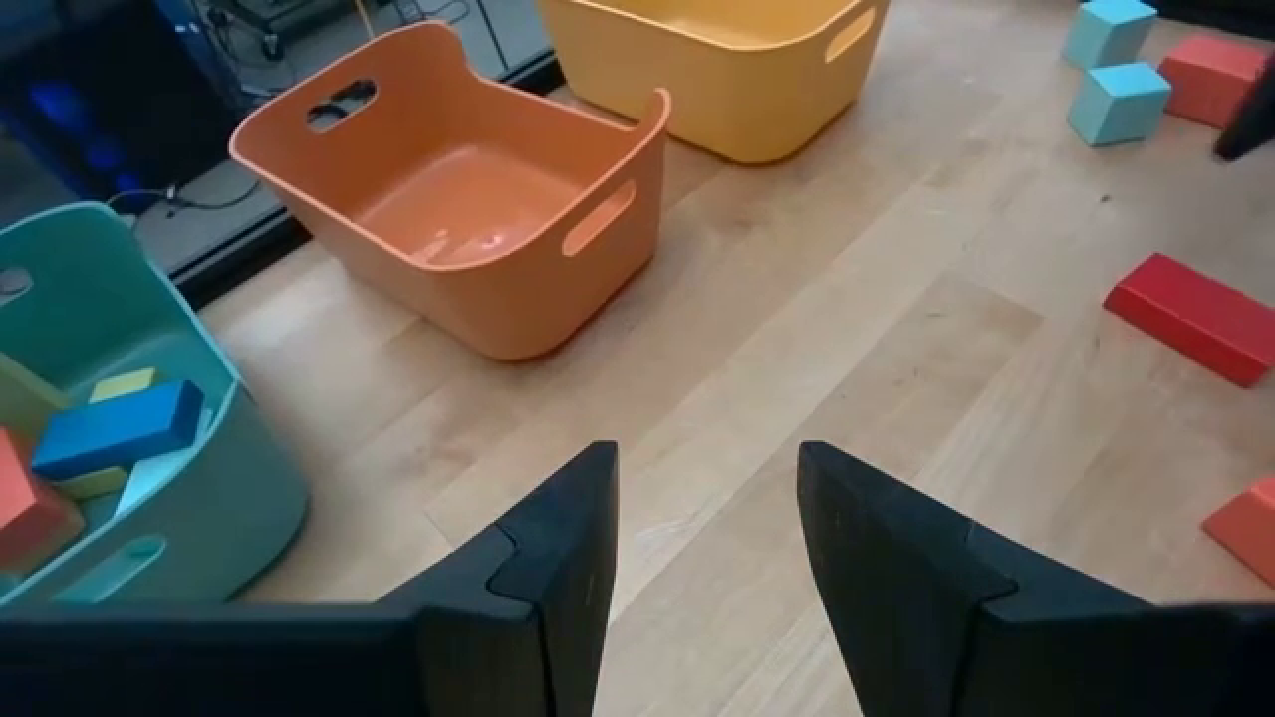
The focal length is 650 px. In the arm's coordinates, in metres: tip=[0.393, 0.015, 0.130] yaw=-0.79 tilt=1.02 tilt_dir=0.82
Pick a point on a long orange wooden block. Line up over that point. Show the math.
Long orange wooden block: at (1242, 524)
Going straight down, the gripper lands at: (703, 675)
Error right in the image ~ 0.179 m
Error up in the image ~ 0.035 m
Image right, in the arm's axes = (cos(yaw), sin(yaw)) = (cos(-0.79), sin(-0.79)) = (0.704, -0.710)
Image up, in the arm's axes = (-sin(yaw), cos(yaw)) = (0.710, 0.704)
Move = error right * image right + error up * image up = 0.179 * (0.704, -0.710) + 0.035 * (0.710, 0.704) = (0.151, -0.102) m
Goal = tip + move = (0.393, 0.015) + (0.151, -0.102) = (0.544, -0.087) m
Distance to move = sqrt(0.151**2 + (-0.102)**2) = 0.182 m
Lined up before moving (within 0.02 m)? 0.182 >= 0.02, so no
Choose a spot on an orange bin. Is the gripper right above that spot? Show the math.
Orange bin: at (475, 192)
Going straight down, the gripper lands at: (703, 675)
Error right in the image ~ -0.122 m
Error up in the image ~ 0.275 m
Image right, in the arm's axes = (cos(yaw), sin(yaw)) = (cos(-0.79), sin(-0.79)) = (0.704, -0.710)
Image up, in the arm's axes = (-sin(yaw), cos(yaw)) = (0.710, 0.704)
Move = error right * image right + error up * image up = -0.122 * (0.704, -0.710) + 0.275 * (0.710, 0.704) = (0.109, 0.280) m
Goal = tip + move = (0.393, 0.015) + (0.109, 0.280) = (0.502, 0.295) m
Distance to move = sqrt(0.109**2 + 0.280**2) = 0.300 m
Lined up (within 0.02 m)? 0.300 >= 0.02, so no
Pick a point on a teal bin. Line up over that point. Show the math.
Teal bin: at (184, 534)
Going straight down, the gripper lands at: (703, 675)
Error right in the image ~ -0.171 m
Error up in the image ~ 0.035 m
Image right, in the arm's axes = (cos(yaw), sin(yaw)) = (cos(-0.79), sin(-0.79)) = (0.704, -0.710)
Image up, in the arm's axes = (-sin(yaw), cos(yaw)) = (0.710, 0.704)
Move = error right * image right + error up * image up = -0.171 * (0.704, -0.710) + 0.035 * (0.710, 0.704) = (-0.096, 0.146) m
Goal = tip + move = (0.393, 0.015) + (-0.096, 0.146) = (0.297, 0.161) m
Distance to move = sqrt((-0.096)**2 + 0.146**2) = 0.175 m
Lined up before moving (within 0.02 m)? 0.175 >= 0.02, so no
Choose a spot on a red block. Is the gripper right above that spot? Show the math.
Red block: at (1188, 309)
Going straight down, the gripper lands at: (703, 675)
Error right in the image ~ 0.207 m
Error up in the image ~ 0.128 m
Image right, in the arm's axes = (cos(yaw), sin(yaw)) = (cos(-0.79), sin(-0.79)) = (0.704, -0.710)
Image up, in the arm's axes = (-sin(yaw), cos(yaw)) = (0.710, 0.704)
Move = error right * image right + error up * image up = 0.207 * (0.704, -0.710) + 0.128 * (0.710, 0.704) = (0.237, -0.057) m
Goal = tip + move = (0.393, 0.015) + (0.237, -0.057) = (0.630, -0.042) m
Distance to move = sqrt(0.237**2 + (-0.057)**2) = 0.244 m
Lined up (within 0.02 m)? 0.244 >= 0.02, so no
